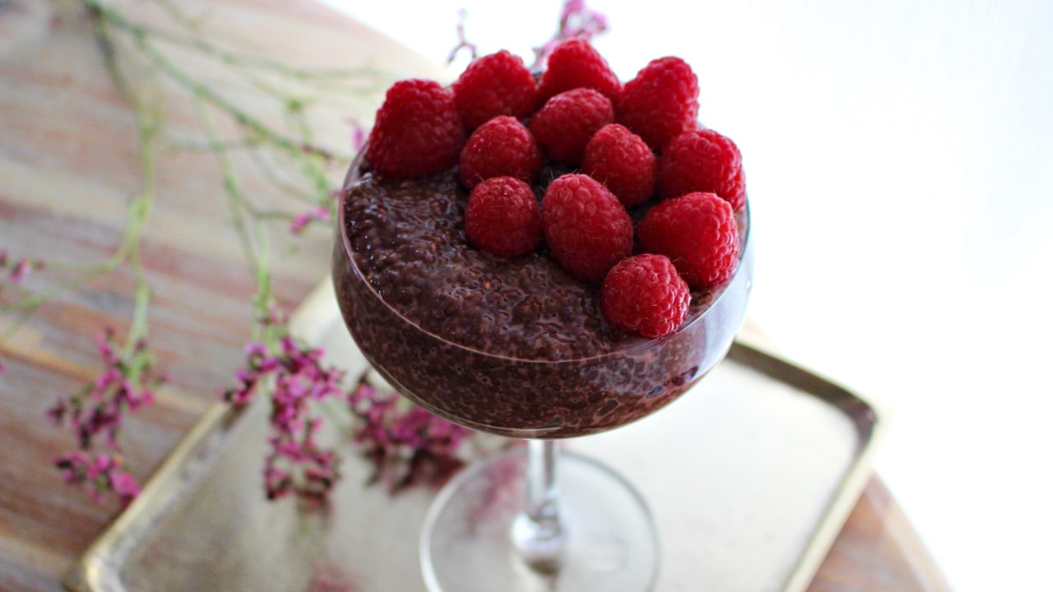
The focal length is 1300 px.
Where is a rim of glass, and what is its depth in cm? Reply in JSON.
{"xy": [523, 360], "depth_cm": 28.1}
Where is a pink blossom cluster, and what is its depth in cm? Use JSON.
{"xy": [106, 417], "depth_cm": 38.2}
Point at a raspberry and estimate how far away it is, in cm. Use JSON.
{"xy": [693, 237], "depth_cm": 28.8}
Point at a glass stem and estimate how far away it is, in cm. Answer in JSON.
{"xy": [540, 510], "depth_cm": 39.6}
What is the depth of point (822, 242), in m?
0.455
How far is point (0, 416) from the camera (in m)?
0.414
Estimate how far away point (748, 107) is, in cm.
45.5
